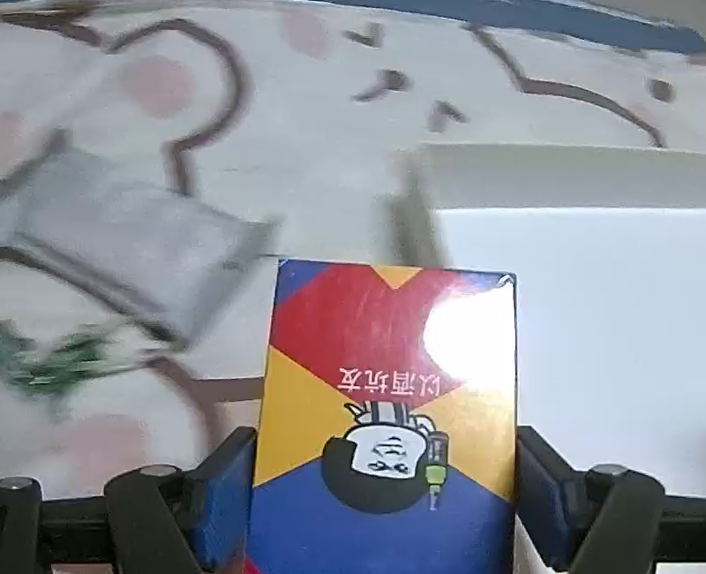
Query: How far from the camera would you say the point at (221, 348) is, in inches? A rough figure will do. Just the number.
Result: 12
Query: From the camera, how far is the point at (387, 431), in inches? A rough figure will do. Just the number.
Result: 5
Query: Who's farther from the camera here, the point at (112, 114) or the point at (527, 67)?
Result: point at (527, 67)
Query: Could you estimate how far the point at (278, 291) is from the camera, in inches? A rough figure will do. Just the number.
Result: 6
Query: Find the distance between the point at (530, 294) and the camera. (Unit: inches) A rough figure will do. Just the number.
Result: 14
